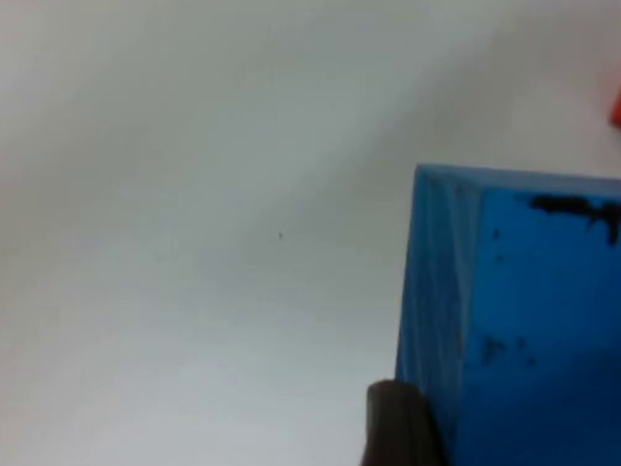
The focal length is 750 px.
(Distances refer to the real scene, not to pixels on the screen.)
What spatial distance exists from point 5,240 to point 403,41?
18.3 cm

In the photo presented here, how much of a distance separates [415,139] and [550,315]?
225mm

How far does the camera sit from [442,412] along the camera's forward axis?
102mm

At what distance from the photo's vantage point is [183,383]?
0.303 m

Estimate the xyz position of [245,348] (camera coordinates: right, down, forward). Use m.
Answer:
(-0.027, 0.047, 0.306)

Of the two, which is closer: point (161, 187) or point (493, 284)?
point (493, 284)

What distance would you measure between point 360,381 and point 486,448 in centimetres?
21.5

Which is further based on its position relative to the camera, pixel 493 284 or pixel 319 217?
pixel 319 217

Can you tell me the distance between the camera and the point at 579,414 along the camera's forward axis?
9.7 centimetres

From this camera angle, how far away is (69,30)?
30.7 cm

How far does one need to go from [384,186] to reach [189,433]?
128mm

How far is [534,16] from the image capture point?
32.0 centimetres

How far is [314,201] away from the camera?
12.23 inches

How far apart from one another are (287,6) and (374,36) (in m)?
0.038

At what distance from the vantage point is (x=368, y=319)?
31.0 centimetres

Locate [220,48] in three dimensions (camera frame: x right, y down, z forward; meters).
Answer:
(-0.037, -0.077, 0.311)

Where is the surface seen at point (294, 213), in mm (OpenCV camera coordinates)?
(-7, -8, 310)

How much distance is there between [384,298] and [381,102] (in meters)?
0.082

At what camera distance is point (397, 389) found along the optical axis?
113 mm

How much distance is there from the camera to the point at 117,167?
12.05 inches
